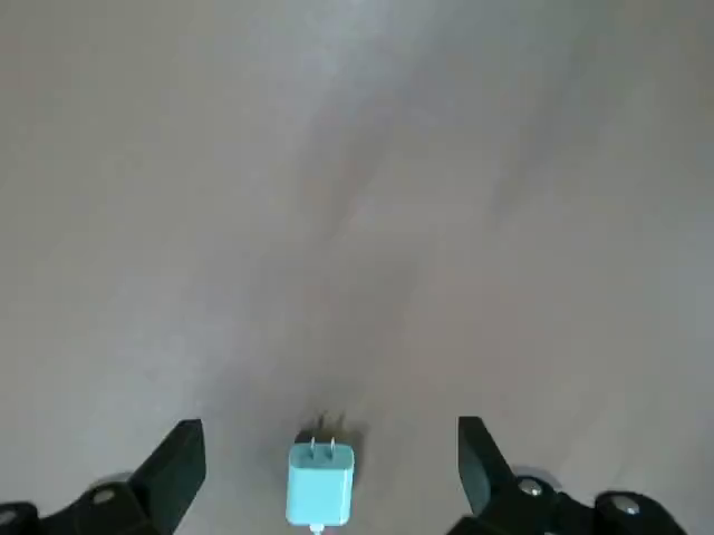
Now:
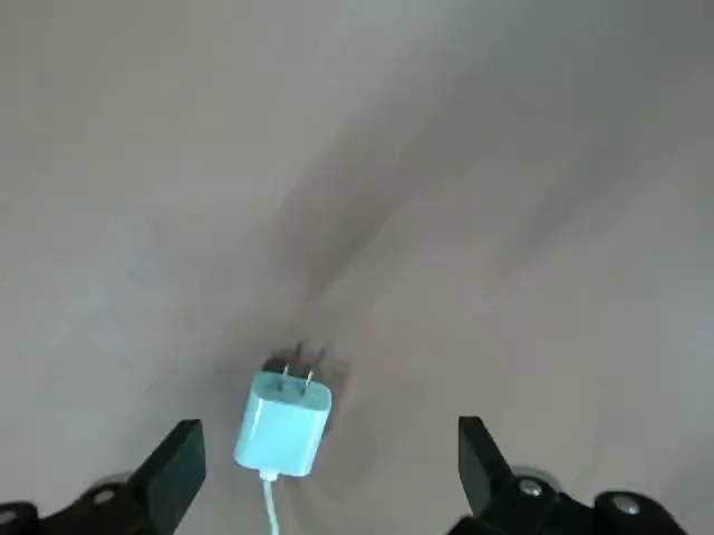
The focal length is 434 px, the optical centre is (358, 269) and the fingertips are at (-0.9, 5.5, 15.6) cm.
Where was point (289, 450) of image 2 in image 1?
[328, 505]
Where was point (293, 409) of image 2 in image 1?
[324, 472]
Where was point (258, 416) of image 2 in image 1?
[298, 482]
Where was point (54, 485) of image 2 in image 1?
out of view
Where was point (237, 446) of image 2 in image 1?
[287, 509]
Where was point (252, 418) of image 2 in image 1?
[294, 485]
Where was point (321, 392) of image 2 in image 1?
[345, 452]
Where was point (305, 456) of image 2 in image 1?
[341, 508]
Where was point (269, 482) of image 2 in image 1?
[318, 531]
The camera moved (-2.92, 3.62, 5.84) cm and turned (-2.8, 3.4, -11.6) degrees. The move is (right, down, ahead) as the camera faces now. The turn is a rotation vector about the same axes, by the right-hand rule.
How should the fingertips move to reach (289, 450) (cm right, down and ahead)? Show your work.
Same point in image 1: (328, 505)
Lens distortion: small
Corrected for the turn = (328, 505) rotated by (2.8, -3.4, 11.6) degrees = (259, 467)
Disparity in x = 259 − 289 = -30 px
Pixels from centre = 259 − 358 = -99 px
Depth = (focal length × move right − pixels from centre × move ahead) / disparity = (434 × (-2.92) − (-99) × 5.84) / (-30) = (-1267.28 − (-578.16)) / (-30) = -689.12 / (-30) = 23.0 cm
Right of the camera ≈ -3.7 cm
Down from the camera ≈ 9.8 cm
Offset = (right, down, depth) − fingertips = (-3.7, 9.8, 23.0) − (-0.9, 5.5, 15.6) = (-2.8, 4.3, 7.4) cm
Between the fingers? no
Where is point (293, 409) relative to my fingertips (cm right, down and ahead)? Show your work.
Same point in image 1: (324, 472)
Lens distortion: small
Corrected for the turn = (324, 472) rotated by (2.8, -3.4, 11.6) degrees = (261, 435)
Disparity in x = 261 − 293 = -32 px
Pixels from centre = 261 − 358 = -97 px
Depth = (focal length × move right − pixels from centre × move ahead) / disparity = (434 × (-2.92) − (-97) × 5.84) / (-32) = (-1267.28 − (-566.48)) / (-32) = -700.8 / (-32) = 21.9 cm
Right of the camera = (x − centre x) × depth / focal length = (293 − 358) × 21.9 / 434 = -3.3 cm
Down from the camera = (y − centre y) × depth / focal length = (409 − 269) × 21.9 / 434 = 7.1 cm
Offset = (right, down, depth) − fingertips = (-3.3, 7.1, 21.9) − (-0.9, 5.5, 15.6) = (-2.4, 1.6, 6.3) cm
Between the fingers? no
